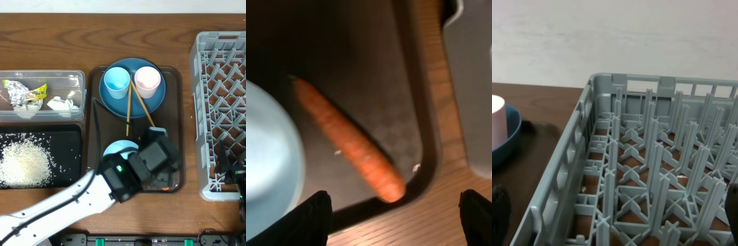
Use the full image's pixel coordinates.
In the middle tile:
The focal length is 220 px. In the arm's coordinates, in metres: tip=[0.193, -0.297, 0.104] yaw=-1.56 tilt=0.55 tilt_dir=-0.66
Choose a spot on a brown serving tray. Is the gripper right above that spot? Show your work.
Brown serving tray: at (412, 102)
Spot straight below the gripper: (353, 161)
Gap right in the image ~ 0.061 m
Gap up in the image ~ 0.050 m
Image right, in the arm's axes = (cos(yaw), sin(yaw)) = (cos(-1.56), sin(-1.56)) = (0.011, -1.000)
Image up, in the arm's axes = (-sin(yaw), cos(yaw)) = (1.000, 0.011)
Move = gap right * image right + gap up * image up = 0.061 * (0.011, -1.000) + 0.050 * (1.000, 0.011) = (0.051, -0.060) m
Target = tip + move = (0.193, -0.297) + (0.051, -0.060) = (0.244, -0.357) m
Distance to move = sqrt(0.051**2 + (-0.060)**2) = 0.079 m
Lined up (within 0.02 m)? 0.079 >= 0.02, so no
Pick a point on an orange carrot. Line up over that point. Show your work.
Orange carrot: at (347, 147)
Spot straight below the gripper: (353, 161)
Gap right in the image ~ -0.005 m
Gap up in the image ~ 0.011 m
Image right, in the arm's axes = (cos(yaw), sin(yaw)) = (cos(-1.56), sin(-1.56)) = (0.011, -1.000)
Image up, in the arm's axes = (-sin(yaw), cos(yaw)) = (1.000, 0.011)
Move = gap right * image right + gap up * image up = -0.005 * (0.011, -1.000) + 0.011 * (1.000, 0.011) = (0.011, 0.005) m
Target = tip + move = (0.193, -0.297) + (0.011, 0.005) = (0.204, -0.292) m
Distance to move = sqrt(0.011**2 + 0.005**2) = 0.012 m
Lined up before the move (within 0.02 m)? 0.012 < 0.02, so yes
